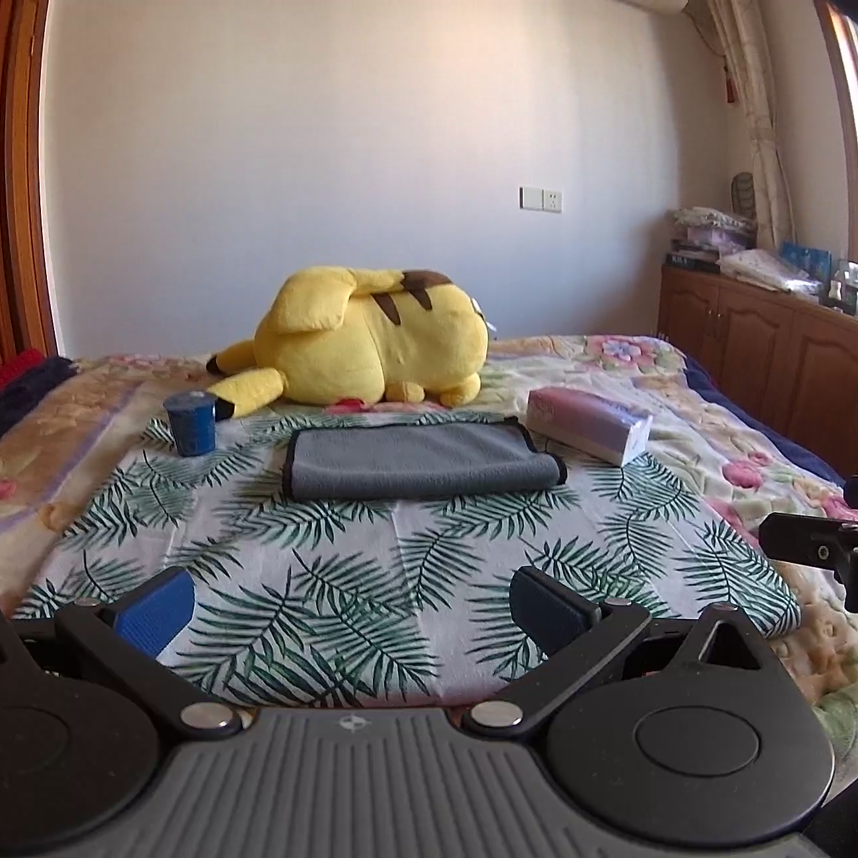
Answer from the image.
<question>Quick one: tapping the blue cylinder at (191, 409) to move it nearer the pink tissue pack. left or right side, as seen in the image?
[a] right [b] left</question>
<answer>b</answer>
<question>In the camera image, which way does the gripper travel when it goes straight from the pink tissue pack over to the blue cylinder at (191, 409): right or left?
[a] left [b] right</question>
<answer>a</answer>
